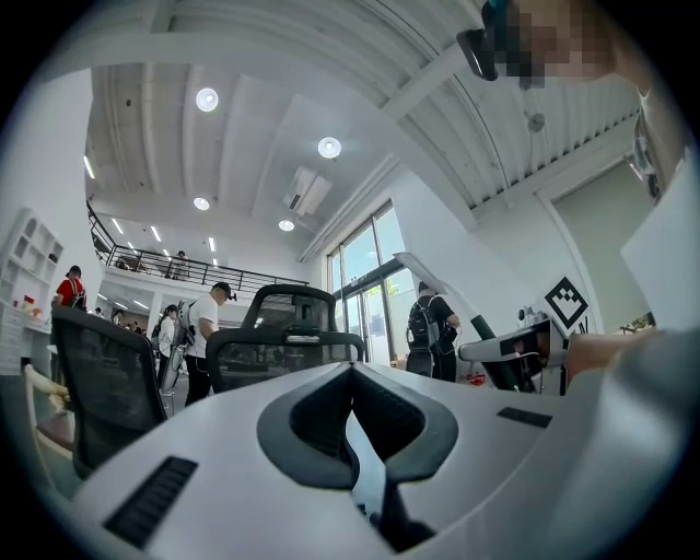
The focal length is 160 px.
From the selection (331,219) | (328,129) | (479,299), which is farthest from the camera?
(331,219)

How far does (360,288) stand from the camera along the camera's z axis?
13.745 ft

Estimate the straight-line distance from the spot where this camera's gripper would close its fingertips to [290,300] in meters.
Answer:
0.422

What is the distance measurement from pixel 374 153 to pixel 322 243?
120.50 inches

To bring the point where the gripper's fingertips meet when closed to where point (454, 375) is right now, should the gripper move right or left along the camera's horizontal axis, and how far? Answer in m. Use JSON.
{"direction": "right", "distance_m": 0.958}

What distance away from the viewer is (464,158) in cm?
129.8

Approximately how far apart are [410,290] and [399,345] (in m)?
1.098

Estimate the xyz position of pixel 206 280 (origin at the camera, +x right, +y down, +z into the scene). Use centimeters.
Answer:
(-401.6, -5.9, 379.3)

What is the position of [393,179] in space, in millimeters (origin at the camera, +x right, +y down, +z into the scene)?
(1029, -2418, 3453)

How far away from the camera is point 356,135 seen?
2885 millimetres

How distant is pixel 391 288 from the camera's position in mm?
3473

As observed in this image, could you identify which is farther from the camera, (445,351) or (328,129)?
(328,129)

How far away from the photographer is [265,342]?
40.7 cm

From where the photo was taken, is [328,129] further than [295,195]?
No

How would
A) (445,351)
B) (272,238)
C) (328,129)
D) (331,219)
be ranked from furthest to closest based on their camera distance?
(272,238) → (331,219) → (328,129) → (445,351)

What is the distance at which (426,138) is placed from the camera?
115.2 centimetres

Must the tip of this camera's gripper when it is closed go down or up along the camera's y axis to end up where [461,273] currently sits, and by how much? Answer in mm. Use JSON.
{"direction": "up", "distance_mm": 177}

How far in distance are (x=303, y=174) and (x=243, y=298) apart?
3.774 metres

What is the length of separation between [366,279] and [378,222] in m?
1.483

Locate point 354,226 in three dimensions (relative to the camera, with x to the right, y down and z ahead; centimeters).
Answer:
(15.7, -157.8, 453.4)

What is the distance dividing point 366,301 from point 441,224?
93.98 inches

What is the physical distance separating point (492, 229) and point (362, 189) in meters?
2.933

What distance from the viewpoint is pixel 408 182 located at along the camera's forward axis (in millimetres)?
3073

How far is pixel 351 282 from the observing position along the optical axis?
4435 millimetres

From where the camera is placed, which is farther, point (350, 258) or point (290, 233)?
point (290, 233)

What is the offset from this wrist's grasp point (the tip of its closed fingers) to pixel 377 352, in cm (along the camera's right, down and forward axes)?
(62.4, 150.4, 336.3)

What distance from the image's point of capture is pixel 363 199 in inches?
154.68
